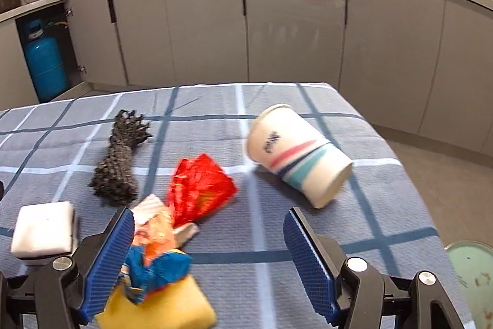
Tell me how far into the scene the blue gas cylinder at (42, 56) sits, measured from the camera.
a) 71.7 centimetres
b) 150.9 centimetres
b
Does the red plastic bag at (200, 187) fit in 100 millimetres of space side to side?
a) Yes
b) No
a
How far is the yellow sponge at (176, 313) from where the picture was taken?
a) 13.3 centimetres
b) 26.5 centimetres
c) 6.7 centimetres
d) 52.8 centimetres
a
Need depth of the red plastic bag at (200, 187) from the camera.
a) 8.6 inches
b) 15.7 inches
a
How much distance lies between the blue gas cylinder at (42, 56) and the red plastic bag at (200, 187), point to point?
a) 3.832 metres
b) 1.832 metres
b
